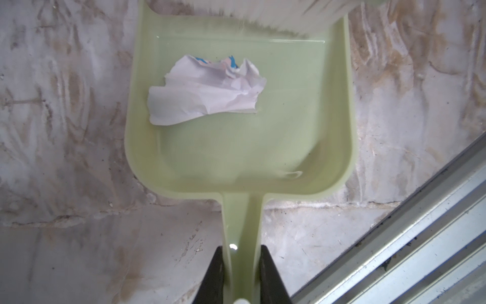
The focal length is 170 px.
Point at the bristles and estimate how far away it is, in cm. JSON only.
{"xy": [263, 13], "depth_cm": 11.2}
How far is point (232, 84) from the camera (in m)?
0.111
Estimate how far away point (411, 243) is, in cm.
13.3
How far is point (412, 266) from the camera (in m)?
0.134
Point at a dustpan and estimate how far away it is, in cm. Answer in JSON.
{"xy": [237, 147], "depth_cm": 11.1}
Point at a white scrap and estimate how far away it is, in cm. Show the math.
Position in the image: (205, 95)
Edge pixels: (148, 94), (262, 76)
Span in pixels = √((262 - 148)² + (94 - 76)²) = 115 px
True span ≈ 7.3 cm
Depth = focal length · true span / span in pixels = 170 · 7.3 / 115 = 10.8 cm
